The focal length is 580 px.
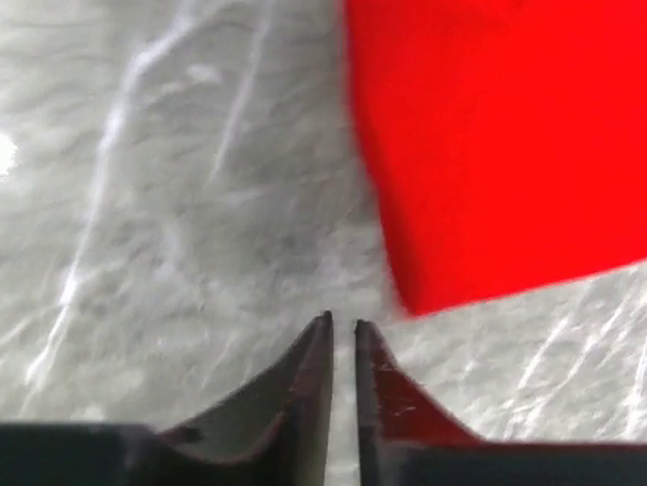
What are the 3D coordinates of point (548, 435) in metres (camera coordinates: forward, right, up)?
(0.289, 0.118, -0.101)

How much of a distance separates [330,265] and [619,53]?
0.131 metres

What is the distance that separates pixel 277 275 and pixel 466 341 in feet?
0.305

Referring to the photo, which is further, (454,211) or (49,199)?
(454,211)

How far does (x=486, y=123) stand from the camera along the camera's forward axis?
19.7 cm

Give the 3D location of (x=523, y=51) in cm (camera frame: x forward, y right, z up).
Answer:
(19.1, 6.8, 6.5)

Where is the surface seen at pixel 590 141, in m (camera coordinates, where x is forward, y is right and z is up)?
(0.215, 0.103, 0.039)

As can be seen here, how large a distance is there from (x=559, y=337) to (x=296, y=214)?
147mm

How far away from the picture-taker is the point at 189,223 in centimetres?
18.0

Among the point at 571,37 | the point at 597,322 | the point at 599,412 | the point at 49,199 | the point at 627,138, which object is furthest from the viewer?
the point at 599,412

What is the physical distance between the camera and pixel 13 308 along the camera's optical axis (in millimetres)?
174

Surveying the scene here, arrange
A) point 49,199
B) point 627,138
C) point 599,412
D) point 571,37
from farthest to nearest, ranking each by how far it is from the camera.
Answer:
point 599,412
point 627,138
point 571,37
point 49,199

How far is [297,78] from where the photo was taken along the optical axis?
17.3cm

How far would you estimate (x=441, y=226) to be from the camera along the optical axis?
0.209 metres

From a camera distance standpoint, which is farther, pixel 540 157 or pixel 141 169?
pixel 540 157

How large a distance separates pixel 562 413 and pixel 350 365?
0.134 m

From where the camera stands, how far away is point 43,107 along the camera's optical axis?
155 millimetres

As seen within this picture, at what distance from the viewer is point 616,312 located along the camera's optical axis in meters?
0.265

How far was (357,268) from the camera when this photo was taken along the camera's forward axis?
0.679ft

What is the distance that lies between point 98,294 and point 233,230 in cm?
4.5

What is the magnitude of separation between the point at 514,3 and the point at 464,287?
0.104 m

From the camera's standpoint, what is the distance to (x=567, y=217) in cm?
22.7

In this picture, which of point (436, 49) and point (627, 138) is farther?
point (627, 138)
